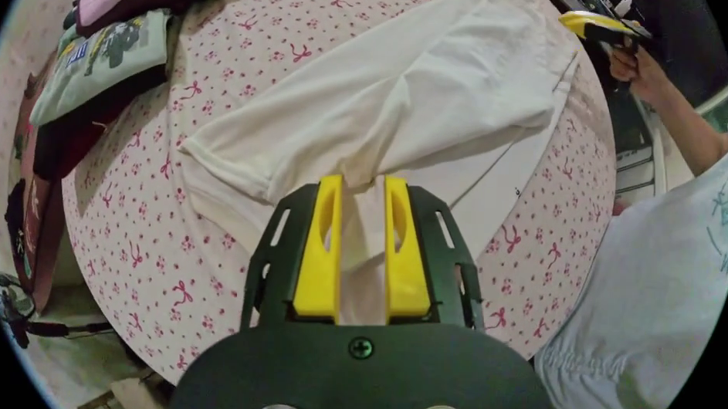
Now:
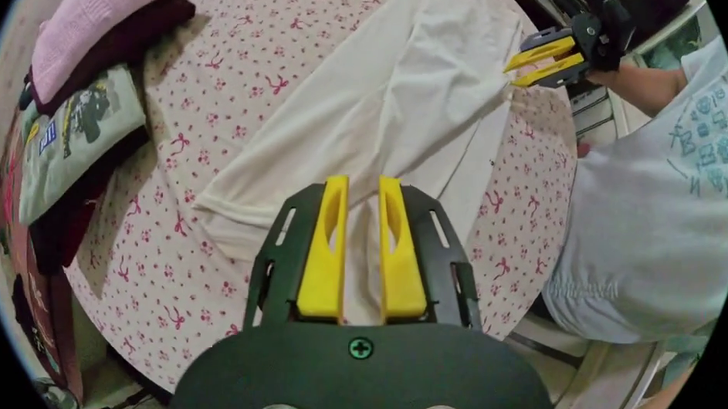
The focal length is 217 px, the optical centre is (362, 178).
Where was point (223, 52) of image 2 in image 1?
[259, 15]
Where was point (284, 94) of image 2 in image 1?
[302, 63]
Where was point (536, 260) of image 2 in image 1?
[539, 320]
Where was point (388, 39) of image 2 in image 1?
[430, 34]
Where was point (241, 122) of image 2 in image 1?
[253, 82]
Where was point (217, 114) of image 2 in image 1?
[233, 70]
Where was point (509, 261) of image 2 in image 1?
[508, 313]
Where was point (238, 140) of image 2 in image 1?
[244, 98]
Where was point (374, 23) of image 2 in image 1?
[418, 16]
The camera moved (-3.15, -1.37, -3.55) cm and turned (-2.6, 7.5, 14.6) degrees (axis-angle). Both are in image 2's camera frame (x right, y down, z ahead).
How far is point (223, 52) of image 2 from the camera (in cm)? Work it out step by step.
In image 1: (259, 15)
Lens distortion: too large to triangulate
Depth: about 23.4 cm
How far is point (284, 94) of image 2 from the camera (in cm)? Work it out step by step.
In image 1: (302, 63)
Lens distortion: too large to triangulate
Depth: about 23.6 cm
